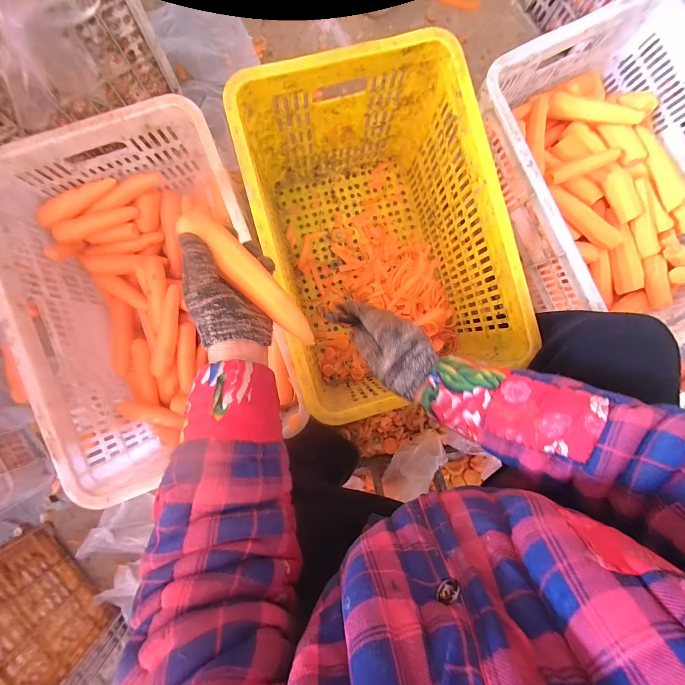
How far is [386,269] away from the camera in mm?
728

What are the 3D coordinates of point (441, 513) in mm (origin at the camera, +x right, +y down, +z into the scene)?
(78, 134, 235)

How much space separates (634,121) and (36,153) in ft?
3.298

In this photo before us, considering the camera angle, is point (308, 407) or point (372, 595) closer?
point (372, 595)

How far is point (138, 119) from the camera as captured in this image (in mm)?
455

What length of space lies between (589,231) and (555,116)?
0.243 m

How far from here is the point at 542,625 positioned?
15.7 cm

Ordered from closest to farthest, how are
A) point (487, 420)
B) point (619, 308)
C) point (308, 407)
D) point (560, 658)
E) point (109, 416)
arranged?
point (560, 658) → point (487, 420) → point (308, 407) → point (109, 416) → point (619, 308)

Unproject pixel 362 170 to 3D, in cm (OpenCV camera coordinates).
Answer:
(4.9, -41.6, 72.7)

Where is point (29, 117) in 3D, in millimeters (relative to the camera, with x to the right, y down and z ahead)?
(-494, -355, 476)

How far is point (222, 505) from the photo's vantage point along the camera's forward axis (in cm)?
23.4

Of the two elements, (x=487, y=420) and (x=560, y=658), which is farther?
(x=487, y=420)

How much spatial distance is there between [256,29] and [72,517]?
4.018ft

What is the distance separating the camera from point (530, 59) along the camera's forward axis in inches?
18.88

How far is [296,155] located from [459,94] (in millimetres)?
326

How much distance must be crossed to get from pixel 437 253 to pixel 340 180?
294 mm

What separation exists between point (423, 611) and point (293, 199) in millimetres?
753

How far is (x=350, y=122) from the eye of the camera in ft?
1.874

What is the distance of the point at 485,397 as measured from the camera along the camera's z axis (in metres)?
0.284

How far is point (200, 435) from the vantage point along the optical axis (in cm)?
25.2

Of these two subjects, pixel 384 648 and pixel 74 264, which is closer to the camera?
pixel 384 648

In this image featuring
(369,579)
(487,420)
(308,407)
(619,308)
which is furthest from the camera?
(619,308)

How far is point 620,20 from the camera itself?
1.639ft
